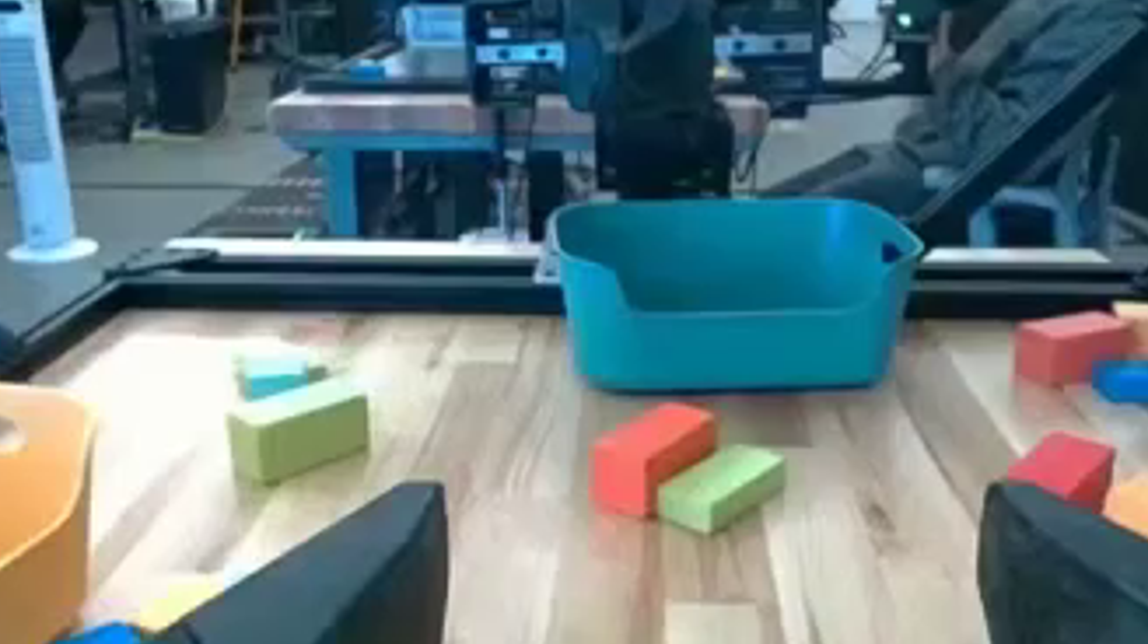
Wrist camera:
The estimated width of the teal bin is 0.18 m.
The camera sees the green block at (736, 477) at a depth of 0.51 m.
